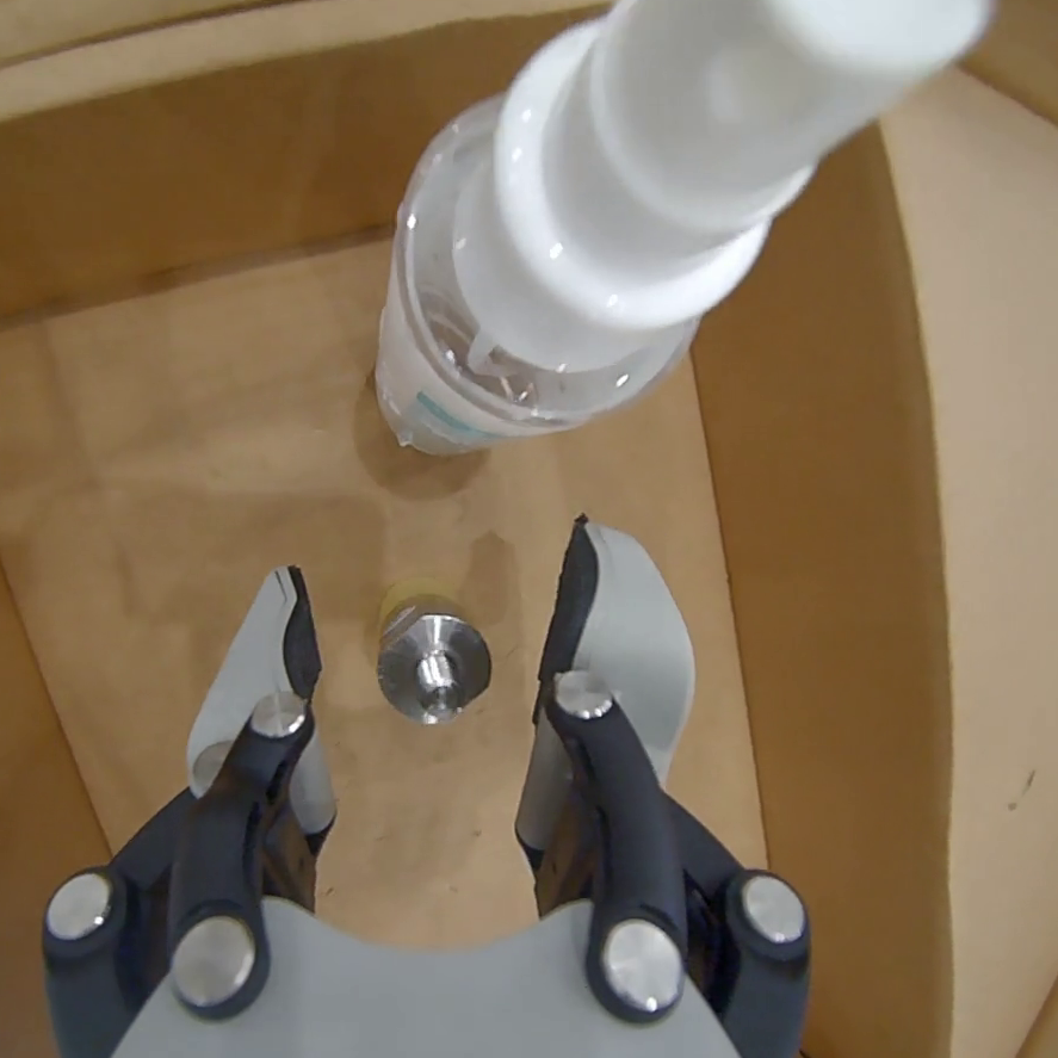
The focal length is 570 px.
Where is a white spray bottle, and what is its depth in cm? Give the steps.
Pixel: (571, 231)
Edge pixels: (534, 57), (753, 261)
Apparent size = √((753 − 534)² + (261 − 57)²) = 299 px
Physical size ≈ 2.6 cm
Distance = focal length × physical size ÷ apparent size = 570 × 2.6 ÷ 299 = 5.0 cm
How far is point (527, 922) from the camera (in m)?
0.19
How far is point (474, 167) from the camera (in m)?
0.06
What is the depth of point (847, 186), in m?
0.11
